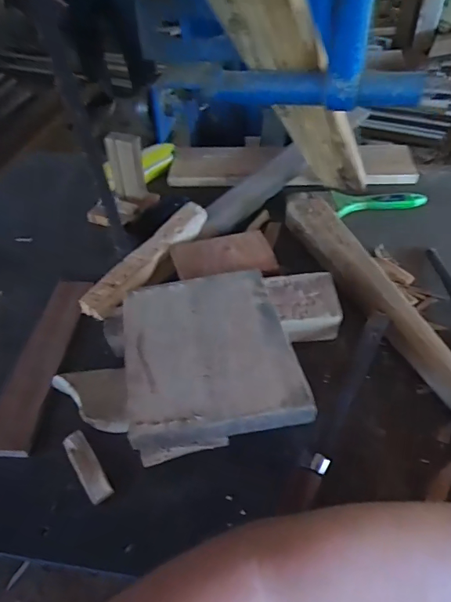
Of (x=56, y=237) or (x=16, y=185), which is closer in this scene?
(x=16, y=185)

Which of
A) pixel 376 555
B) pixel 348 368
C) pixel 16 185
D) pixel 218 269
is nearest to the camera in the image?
pixel 376 555

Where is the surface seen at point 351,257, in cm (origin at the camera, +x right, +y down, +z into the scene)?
(14.3, -4.9, 49.7)

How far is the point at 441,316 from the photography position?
485 mm

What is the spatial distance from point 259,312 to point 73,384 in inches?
7.23

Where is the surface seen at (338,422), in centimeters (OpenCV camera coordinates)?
(10.1, 10.9, 39.4)

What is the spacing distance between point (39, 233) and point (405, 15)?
2.587 meters

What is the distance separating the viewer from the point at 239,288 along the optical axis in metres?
0.432

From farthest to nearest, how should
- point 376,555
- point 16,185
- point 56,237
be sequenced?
point 56,237
point 16,185
point 376,555

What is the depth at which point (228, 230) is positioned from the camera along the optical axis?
0.569 m

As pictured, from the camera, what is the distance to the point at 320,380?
432 millimetres

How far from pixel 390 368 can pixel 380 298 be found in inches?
2.87

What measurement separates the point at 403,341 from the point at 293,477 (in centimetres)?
17.8

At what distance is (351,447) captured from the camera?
15.04 inches

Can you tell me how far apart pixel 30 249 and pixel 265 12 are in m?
0.418

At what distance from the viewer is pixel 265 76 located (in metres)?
0.374

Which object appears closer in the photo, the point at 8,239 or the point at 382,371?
the point at 382,371

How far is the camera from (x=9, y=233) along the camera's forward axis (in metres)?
0.543

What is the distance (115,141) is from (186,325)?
290 mm

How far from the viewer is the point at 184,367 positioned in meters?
0.365

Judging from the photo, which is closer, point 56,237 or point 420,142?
point 56,237

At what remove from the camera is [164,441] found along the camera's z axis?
33.7 centimetres

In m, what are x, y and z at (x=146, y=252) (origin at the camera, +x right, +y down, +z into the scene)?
(-0.091, -0.057, 0.510)
